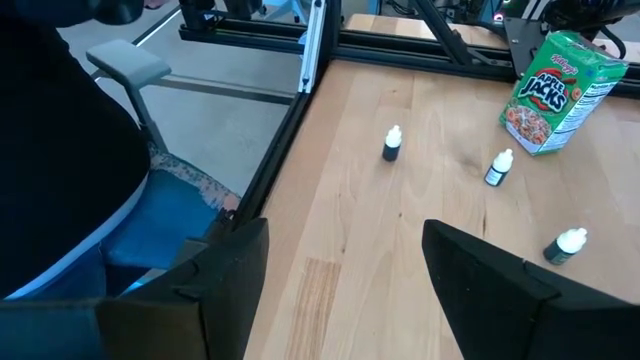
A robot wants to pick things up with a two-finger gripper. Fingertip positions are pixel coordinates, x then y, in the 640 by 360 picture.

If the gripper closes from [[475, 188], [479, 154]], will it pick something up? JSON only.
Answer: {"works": false, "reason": "slips"}

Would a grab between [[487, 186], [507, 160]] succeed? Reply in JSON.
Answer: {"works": true}

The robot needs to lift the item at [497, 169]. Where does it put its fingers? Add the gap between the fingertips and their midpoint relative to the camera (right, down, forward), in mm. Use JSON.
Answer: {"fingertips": [[474, 165], [522, 179]], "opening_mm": 52, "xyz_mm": [204, -7, 368]}

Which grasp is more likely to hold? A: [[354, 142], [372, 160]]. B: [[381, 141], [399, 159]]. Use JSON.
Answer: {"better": "B", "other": "misses"}

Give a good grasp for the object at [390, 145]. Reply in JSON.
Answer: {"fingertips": [[375, 146], [406, 152]]}

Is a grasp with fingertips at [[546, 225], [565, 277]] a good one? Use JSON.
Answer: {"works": true}

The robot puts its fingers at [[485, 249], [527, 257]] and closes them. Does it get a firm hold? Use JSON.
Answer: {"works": false, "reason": "misses"}

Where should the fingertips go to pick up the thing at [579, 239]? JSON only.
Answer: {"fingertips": [[540, 234], [581, 266]]}

